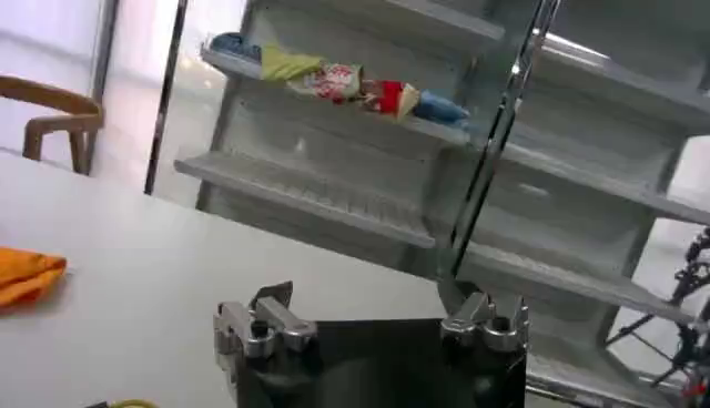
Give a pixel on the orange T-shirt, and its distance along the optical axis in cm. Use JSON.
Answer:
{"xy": [28, 274], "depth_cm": 33.6}

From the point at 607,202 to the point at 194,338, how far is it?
1.655 meters

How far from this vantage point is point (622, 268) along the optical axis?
1561 millimetres

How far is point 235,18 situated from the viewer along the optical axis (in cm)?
146.7

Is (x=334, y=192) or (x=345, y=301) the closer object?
(x=345, y=301)

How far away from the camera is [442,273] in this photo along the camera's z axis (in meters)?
1.152

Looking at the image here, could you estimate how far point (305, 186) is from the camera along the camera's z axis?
1.377 m

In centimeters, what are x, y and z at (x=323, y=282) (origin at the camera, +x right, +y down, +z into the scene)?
(-5.3, 10.4, 54.0)

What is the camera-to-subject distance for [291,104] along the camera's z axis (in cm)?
149.1

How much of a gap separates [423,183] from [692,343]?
1256mm

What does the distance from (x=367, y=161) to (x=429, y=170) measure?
26.1cm

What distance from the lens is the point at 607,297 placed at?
1290 mm

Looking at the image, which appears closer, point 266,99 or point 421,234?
point 421,234

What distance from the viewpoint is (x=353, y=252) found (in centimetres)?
159.0

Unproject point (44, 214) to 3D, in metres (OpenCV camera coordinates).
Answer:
(-0.410, 0.004, 0.474)

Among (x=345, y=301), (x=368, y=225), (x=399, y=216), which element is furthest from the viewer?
(x=399, y=216)

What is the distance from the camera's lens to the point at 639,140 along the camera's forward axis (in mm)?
1427

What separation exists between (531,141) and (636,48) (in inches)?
16.41
